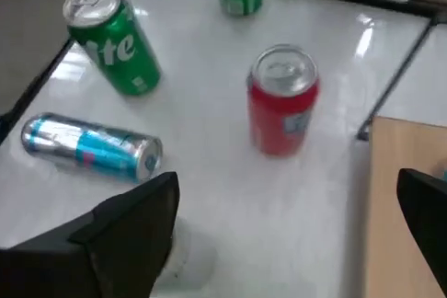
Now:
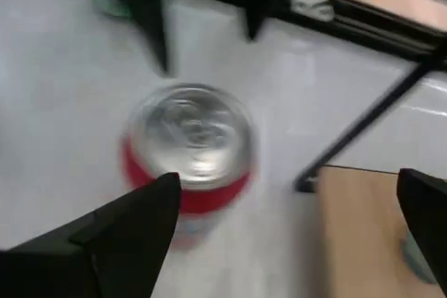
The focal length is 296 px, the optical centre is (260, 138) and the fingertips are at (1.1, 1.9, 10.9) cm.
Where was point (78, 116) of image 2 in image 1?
[215, 79]
